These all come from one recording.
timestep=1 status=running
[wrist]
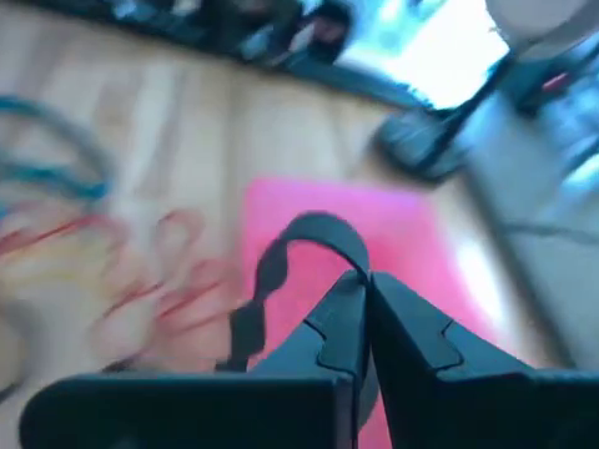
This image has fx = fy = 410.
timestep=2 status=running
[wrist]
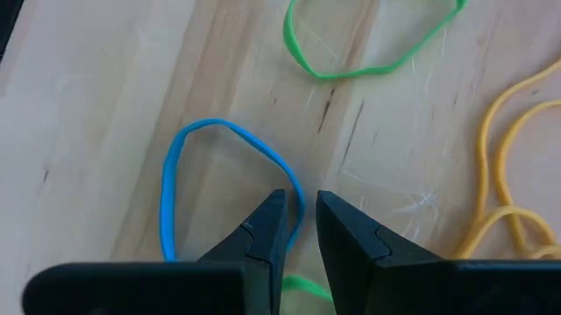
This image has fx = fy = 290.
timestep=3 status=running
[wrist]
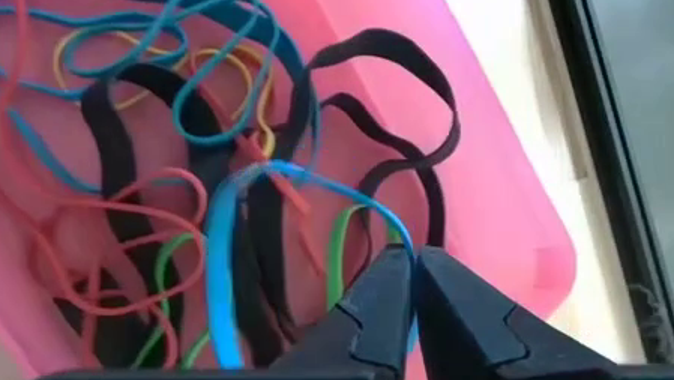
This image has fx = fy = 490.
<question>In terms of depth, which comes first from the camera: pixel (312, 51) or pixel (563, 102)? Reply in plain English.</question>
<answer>Pixel (312, 51) is nearer the lens.</answer>
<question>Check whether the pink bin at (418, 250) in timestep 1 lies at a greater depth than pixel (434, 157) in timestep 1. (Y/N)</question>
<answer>N</answer>
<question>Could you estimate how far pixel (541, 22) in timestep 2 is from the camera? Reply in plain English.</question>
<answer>Roughly 11.1 centimeters from the viewpoint.</answer>
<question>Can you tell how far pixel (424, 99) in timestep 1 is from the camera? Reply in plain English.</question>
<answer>Roughly 68.8 centimeters from the viewpoint.</answer>
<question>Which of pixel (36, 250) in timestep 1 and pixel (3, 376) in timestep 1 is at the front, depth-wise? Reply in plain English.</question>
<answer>Pixel (3, 376) in timestep 1 is closer to the camera.</answer>
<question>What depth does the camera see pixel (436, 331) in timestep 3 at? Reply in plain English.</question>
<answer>Around 8.6 centimeters.</answer>
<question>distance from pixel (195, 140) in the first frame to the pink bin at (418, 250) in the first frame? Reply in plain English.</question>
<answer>It's about 27.1 centimeters.</answer>
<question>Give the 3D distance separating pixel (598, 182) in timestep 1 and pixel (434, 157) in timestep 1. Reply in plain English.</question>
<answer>Around 307.2 centimeters.</answer>
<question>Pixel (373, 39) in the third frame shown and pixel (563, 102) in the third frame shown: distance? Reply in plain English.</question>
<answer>Looks like 17.9 centimeters.</answer>
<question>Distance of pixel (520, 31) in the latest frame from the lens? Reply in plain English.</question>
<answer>Depth: 31.8 centimeters.</answer>
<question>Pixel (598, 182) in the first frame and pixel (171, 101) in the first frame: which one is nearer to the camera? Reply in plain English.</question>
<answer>Pixel (171, 101) in the first frame, it seems.</answer>
